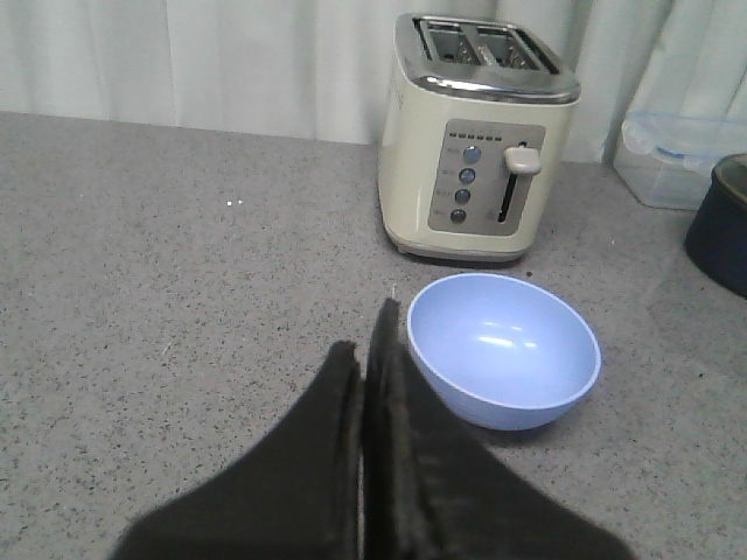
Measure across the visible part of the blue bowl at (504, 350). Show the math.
Real size ≈ 13.2 cm
Edge pixels: (434, 281), (565, 412)
Apparent size = √((565 - 434)² + (412 - 281)²) = 185 px
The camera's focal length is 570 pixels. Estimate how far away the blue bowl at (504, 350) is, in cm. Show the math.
Depth = focal length · real size / apparent size = 570 · 13.2 / 185 = 40.7 cm
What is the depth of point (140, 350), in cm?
42.9
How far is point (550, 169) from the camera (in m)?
0.491
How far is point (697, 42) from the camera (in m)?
0.694
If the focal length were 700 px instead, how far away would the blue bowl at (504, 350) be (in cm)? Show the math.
Depth = focal length · real size / apparent size = 700 · 13.2 / 185 = 49.9 cm
